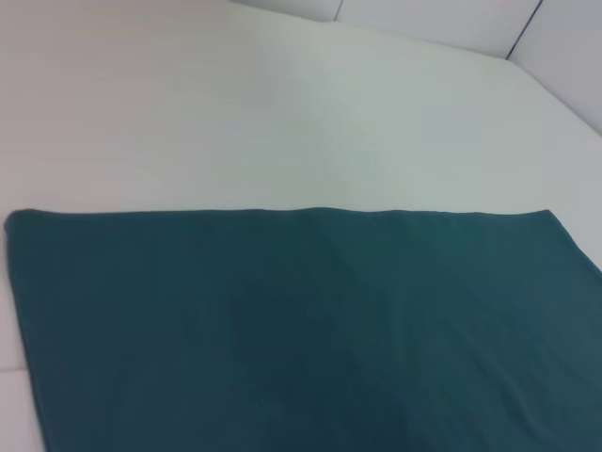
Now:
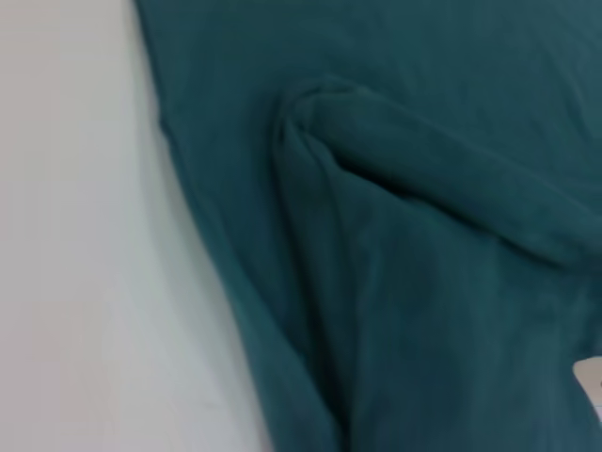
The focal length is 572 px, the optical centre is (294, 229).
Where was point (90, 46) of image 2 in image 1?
out of view
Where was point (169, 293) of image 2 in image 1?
out of view
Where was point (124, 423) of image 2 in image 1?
out of view
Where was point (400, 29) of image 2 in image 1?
[330, 378]
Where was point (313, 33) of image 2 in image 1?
[243, 416]
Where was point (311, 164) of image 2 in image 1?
out of view
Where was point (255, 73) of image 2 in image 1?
out of view
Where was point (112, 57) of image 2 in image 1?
out of view
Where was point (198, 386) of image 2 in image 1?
out of view
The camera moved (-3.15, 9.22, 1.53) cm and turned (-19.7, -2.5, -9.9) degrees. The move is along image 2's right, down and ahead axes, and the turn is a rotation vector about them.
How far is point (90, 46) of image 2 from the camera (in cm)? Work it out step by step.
Match in image 1: out of view, so can't triangulate
Depth ≈ 25.3 cm
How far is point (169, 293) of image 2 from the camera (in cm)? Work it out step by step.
Match in image 1: out of view, so can't triangulate
Depth ≈ 22.1 cm
